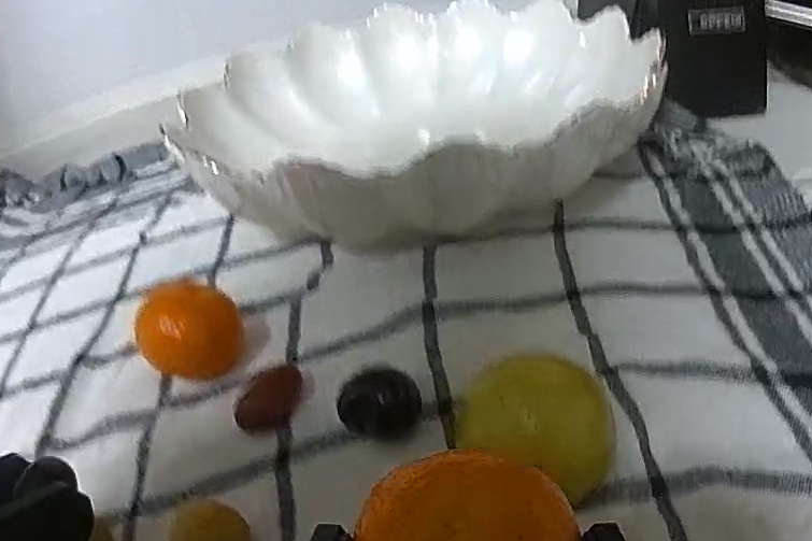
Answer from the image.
With respect to the green-yellow fruit near column 543, row 424, the dark fruit near column 379, row 402 is positioned to the left in the frame.
direction to move the reddish fruit near column 271, row 399 to reach the green-yellow fruit near column 543, row 424, left or right: right
